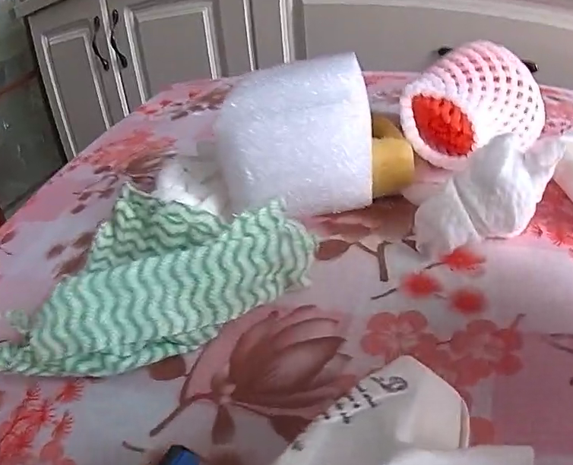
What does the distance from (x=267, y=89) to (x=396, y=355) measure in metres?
0.125

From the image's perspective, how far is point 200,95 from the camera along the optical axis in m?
0.476

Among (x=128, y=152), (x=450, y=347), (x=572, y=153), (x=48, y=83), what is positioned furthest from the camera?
(x=48, y=83)

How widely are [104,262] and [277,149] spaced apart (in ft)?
0.328

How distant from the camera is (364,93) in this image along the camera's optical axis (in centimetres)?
19.8

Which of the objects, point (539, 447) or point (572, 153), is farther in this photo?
point (572, 153)

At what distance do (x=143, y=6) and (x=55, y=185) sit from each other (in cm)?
60.2

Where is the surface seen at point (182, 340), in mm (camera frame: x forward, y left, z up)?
(176, 41, -40)

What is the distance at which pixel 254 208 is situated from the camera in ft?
0.658

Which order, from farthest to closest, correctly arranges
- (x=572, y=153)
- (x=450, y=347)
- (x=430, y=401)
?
(x=572, y=153)
(x=450, y=347)
(x=430, y=401)

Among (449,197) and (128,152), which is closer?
(449,197)

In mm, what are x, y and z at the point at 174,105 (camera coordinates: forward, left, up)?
(465, 119, 132)

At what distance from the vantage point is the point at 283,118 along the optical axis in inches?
7.20

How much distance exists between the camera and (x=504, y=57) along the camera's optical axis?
24.4cm

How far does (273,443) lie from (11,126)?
1464 millimetres

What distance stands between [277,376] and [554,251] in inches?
5.64

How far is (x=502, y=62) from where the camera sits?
9.50 inches

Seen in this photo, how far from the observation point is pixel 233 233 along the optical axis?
0.579 ft

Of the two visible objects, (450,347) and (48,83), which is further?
(48,83)

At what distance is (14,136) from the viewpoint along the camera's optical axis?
1.267m

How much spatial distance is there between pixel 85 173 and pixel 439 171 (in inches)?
10.86

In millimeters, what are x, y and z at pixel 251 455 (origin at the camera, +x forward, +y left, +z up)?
(141, 14, -71)

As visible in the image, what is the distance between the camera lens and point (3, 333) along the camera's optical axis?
219 mm
